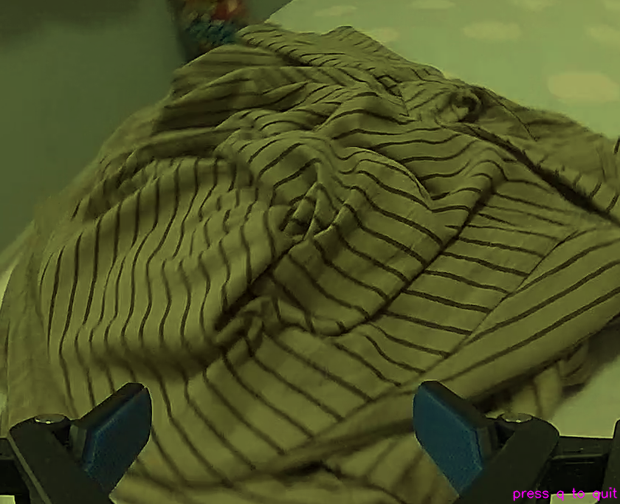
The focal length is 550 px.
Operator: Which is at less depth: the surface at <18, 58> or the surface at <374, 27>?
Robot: the surface at <374, 27>
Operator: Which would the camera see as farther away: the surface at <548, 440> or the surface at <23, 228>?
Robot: the surface at <23, 228>
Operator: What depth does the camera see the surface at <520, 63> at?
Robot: 20.2 in
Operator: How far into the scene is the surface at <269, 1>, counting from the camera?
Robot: 69.3 in
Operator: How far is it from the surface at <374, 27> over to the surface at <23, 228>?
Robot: 37.4 in
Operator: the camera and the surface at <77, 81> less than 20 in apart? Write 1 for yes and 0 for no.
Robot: 0
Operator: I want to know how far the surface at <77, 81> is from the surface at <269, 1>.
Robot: 30.4 in
